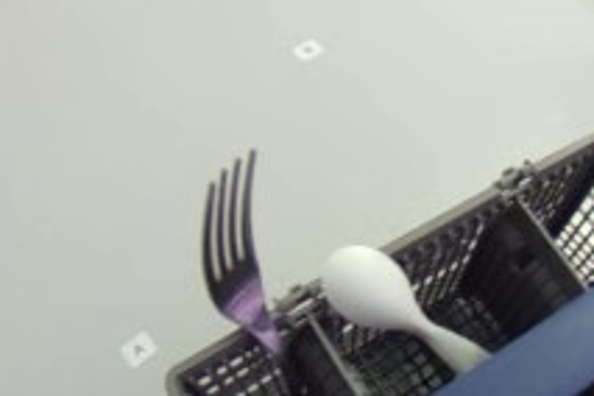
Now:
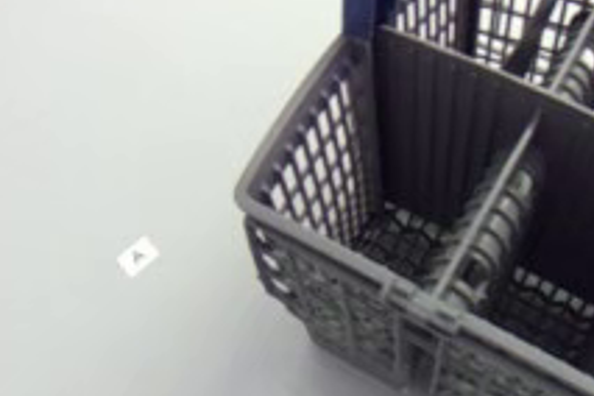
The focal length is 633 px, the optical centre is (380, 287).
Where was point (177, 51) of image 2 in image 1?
[173, 147]
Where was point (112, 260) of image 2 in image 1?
[114, 349]
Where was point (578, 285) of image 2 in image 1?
out of view
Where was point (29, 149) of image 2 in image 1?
[36, 228]
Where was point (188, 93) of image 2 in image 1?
[182, 193]
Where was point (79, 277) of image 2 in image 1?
[85, 361]
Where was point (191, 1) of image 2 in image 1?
[187, 92]
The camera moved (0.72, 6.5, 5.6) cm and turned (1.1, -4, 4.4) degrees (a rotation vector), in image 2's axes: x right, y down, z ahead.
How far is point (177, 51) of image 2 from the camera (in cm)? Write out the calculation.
In image 1: (173, 147)
Lens distortion: too large to triangulate
Depth by eye ≈ 34.1 cm
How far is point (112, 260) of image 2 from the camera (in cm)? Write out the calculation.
In image 1: (114, 349)
Lens distortion: too large to triangulate
Depth by eye ≈ 28.9 cm
